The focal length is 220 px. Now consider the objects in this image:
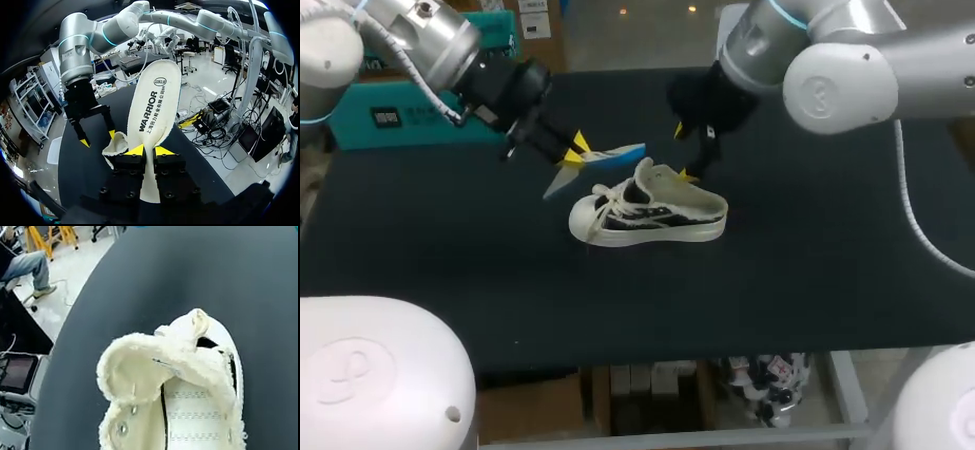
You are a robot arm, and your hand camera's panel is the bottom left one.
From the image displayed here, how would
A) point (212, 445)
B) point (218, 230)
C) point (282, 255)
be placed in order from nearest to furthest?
point (212, 445)
point (282, 255)
point (218, 230)

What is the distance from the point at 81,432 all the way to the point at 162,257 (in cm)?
34.7

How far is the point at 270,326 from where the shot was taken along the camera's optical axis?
0.27 meters

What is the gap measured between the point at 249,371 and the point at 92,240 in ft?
9.44

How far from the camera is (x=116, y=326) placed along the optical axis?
0.34 meters

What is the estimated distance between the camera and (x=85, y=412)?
265 mm

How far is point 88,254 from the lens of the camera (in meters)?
2.43

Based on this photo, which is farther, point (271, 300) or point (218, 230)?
point (218, 230)

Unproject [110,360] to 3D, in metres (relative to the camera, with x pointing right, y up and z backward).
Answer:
(-0.024, -0.012, -0.133)

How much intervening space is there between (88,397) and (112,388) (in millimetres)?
154

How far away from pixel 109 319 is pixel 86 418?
0.16m

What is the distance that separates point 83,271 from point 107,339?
2.10m

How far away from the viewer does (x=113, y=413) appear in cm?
14.6

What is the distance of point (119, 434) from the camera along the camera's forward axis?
0.15m

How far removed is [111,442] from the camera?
0.14 meters

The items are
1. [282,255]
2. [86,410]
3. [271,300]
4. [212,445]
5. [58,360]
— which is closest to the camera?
[212,445]

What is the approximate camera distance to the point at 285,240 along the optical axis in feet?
1.37

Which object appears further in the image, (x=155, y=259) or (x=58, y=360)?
(x=155, y=259)

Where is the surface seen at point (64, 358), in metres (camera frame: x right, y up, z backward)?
(-0.139, -0.024, -0.332)

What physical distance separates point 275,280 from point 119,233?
1.31m

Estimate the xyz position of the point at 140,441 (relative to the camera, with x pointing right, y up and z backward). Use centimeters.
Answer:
(-1.1, -8.3, -16.9)

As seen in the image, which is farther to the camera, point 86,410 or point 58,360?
point 58,360

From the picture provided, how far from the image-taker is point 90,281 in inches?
17.45
